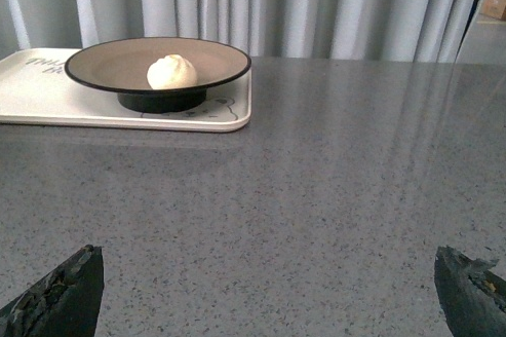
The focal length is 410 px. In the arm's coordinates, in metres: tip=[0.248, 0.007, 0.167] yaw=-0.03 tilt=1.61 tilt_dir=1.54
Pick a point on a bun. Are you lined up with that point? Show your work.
Bun: at (170, 72)
Spot straight below the gripper: below the picture
Offset right in the picture ≈ -0.075 m
Offset up in the picture ≈ 0.384 m
Picture right, in the arm's axes = (cos(yaw), sin(yaw)) = (cos(-0.03), sin(-0.03)) = (1.000, -0.030)
Picture up, in the arm's axes = (-sin(yaw), cos(yaw)) = (0.030, 1.000)
Move = offset right · picture right + offset up · picture up = -0.075 · (1.000, -0.030) + 0.384 · (0.030, 1.000) = (-0.063, 0.386) m
New position = tip + move = (0.248, 0.007) + (-0.063, 0.386) = (0.185, 0.393) m
Distance to move = √((-0.063)² + 0.386²) = 0.391 m
Lined up (within 0.02 m)? 0.391 ≥ 0.02, so no
